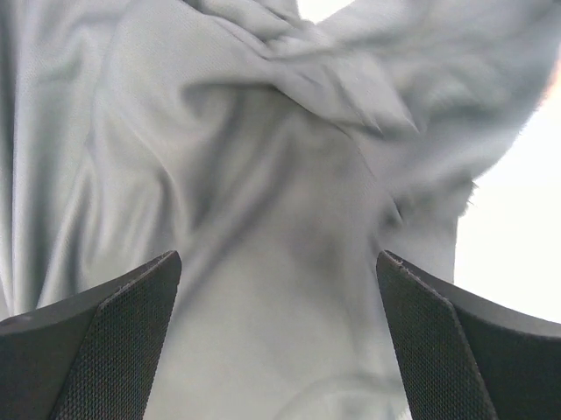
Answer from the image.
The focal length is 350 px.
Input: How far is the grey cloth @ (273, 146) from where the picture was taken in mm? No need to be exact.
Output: approximately 190 millimeters
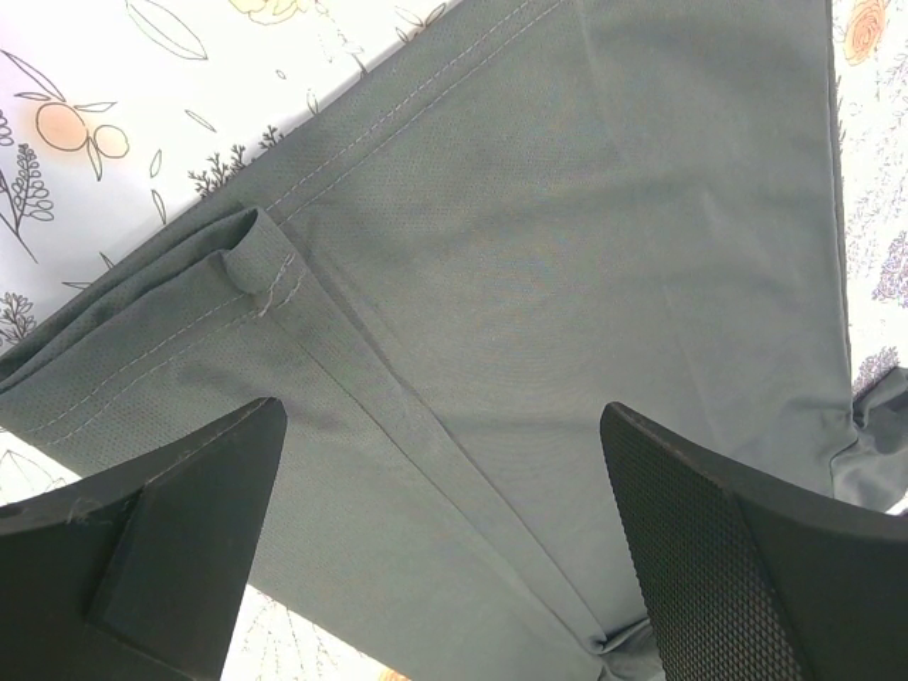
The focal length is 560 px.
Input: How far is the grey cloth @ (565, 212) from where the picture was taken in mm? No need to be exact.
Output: approximately 219 millimeters
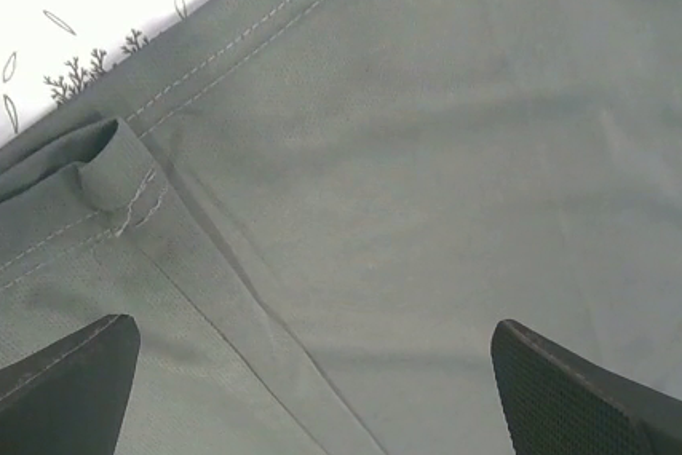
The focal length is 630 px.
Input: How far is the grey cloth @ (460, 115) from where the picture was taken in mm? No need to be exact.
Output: approximately 226 millimeters
